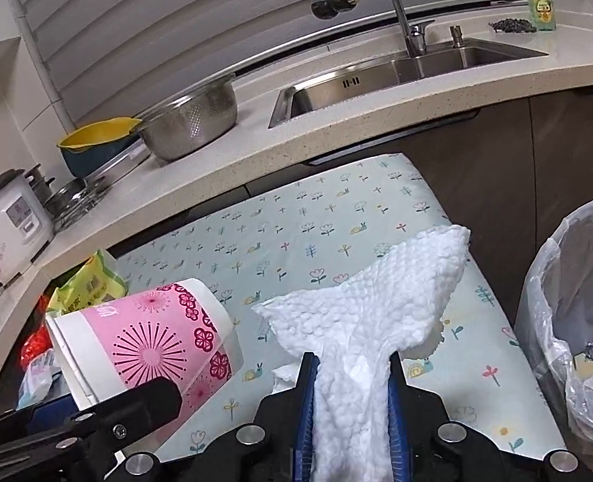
Which is further off, the surface at x=271, y=457 or the surface at x=158, y=355?
The surface at x=158, y=355.
Please compute the straight-line distance between the surface at x=158, y=355 and the surface at x=397, y=178.
Around 15.4 in.
I'm trying to tell which is farther from the camera, the surface at x=155, y=443 or the surface at x=275, y=235.
The surface at x=275, y=235.
Is the distance from the camera to the surface at x=196, y=229 greater than the distance to the surface at x=397, y=178? (Y/N)
Y.
Please determine how far apart the surface at x=334, y=413 and the surface at x=196, y=229 are.
Around 20.9 in.
What depth would a depth sensor at the camera report for the surface at x=334, y=413?
Around 3.9 in.
Give me the direct distance from the surface at x=275, y=235 to the surface at x=155, y=443.
Around 13.5 in.
